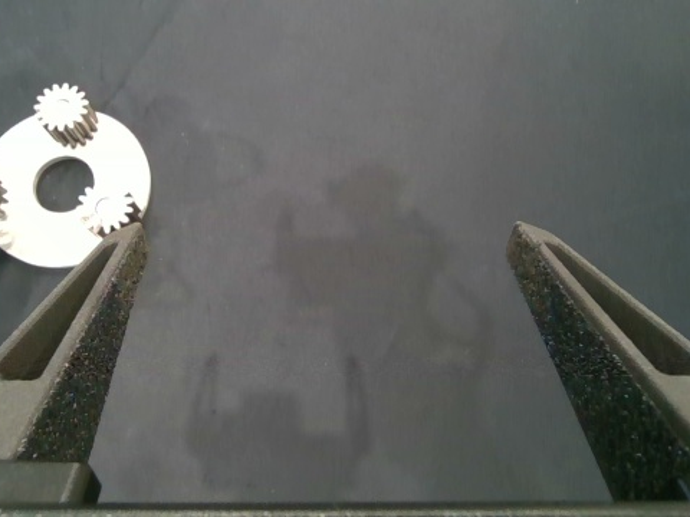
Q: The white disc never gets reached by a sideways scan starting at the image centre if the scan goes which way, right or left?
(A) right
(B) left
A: (A) right
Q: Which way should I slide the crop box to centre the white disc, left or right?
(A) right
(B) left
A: (B) left
